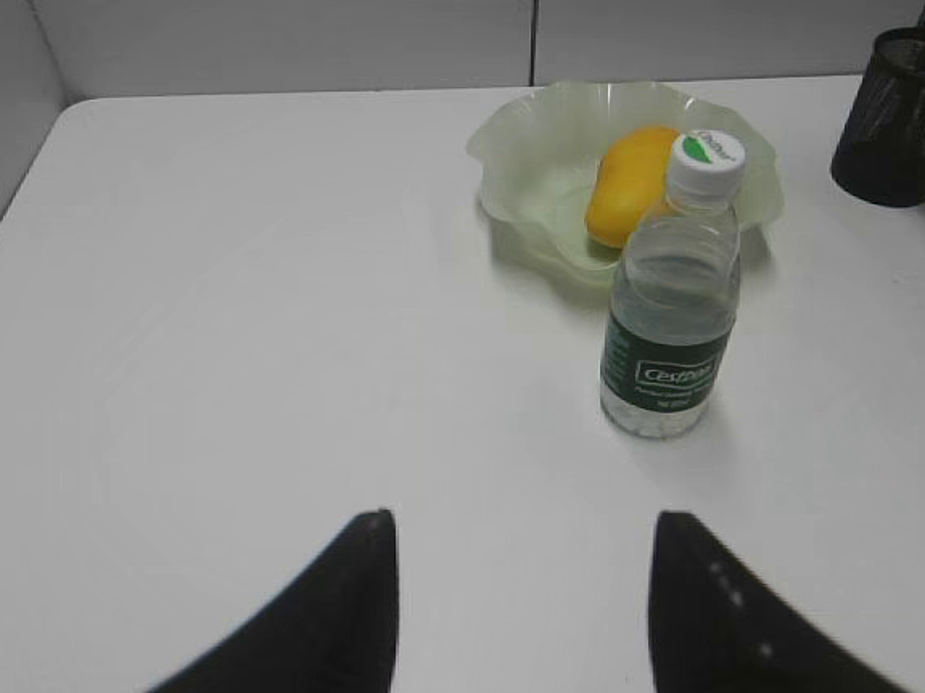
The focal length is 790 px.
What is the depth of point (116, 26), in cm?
63.4
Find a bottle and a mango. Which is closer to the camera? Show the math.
Bottle: at (678, 274), depth ≈ 35.9 cm
Mango: at (631, 169), depth ≈ 53.0 cm
Compare the depths: 35.9 < 53.0
Closer: bottle
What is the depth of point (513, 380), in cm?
46.7
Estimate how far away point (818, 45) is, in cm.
71.7
